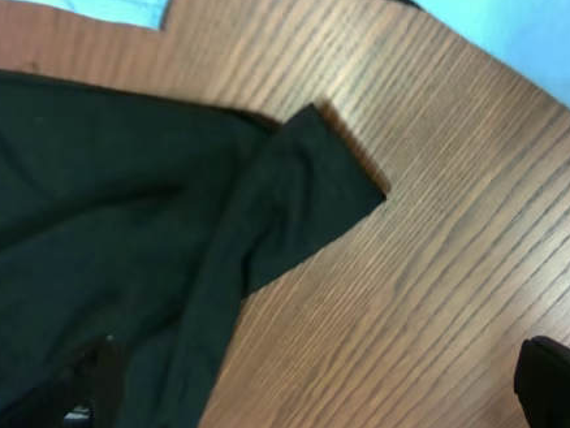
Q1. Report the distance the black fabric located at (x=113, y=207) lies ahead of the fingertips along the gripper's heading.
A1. Around 8.0 in forward.

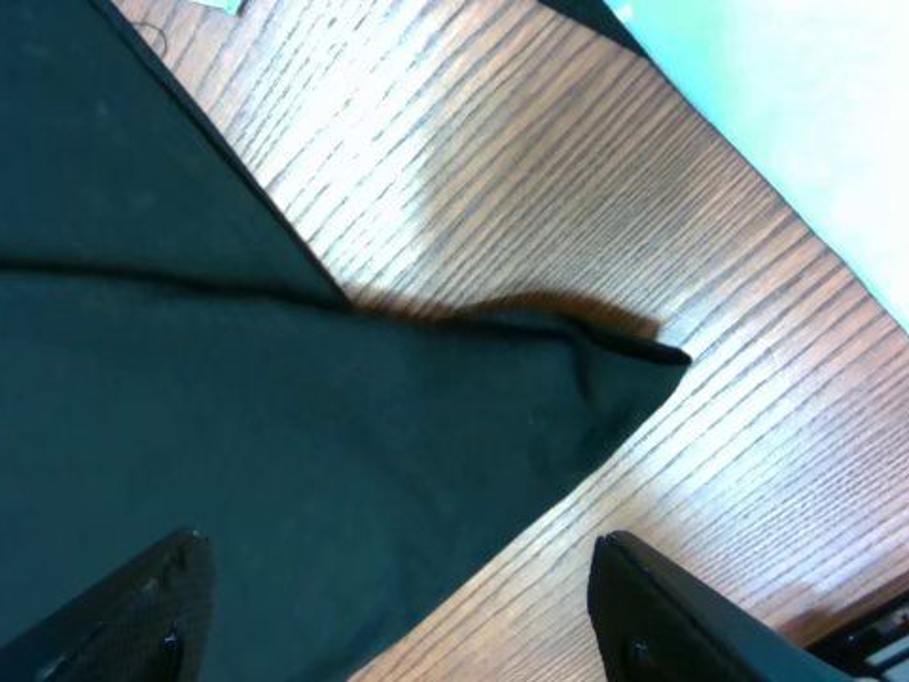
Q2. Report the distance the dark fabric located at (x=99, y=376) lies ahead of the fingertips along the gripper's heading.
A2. Around 7.6 in forward.

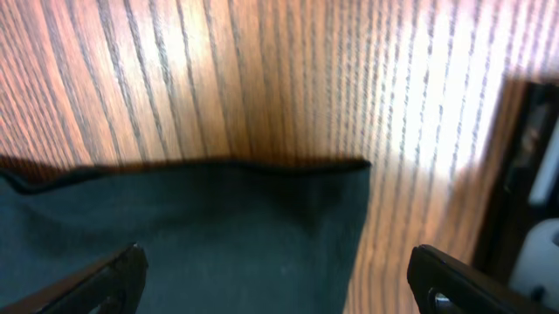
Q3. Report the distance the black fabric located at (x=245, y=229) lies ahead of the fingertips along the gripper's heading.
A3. Around 1.9 in forward.

